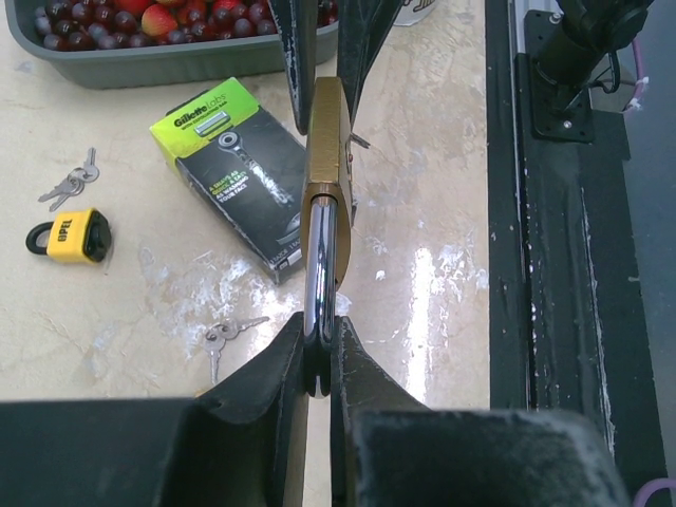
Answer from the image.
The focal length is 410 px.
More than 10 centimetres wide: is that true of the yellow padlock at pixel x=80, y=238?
Nope
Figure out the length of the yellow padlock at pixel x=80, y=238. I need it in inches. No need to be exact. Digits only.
3
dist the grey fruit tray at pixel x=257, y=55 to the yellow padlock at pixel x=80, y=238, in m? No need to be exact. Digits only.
0.25
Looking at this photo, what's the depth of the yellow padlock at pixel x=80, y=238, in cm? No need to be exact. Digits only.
35
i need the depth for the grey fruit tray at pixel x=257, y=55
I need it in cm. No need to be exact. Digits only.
43
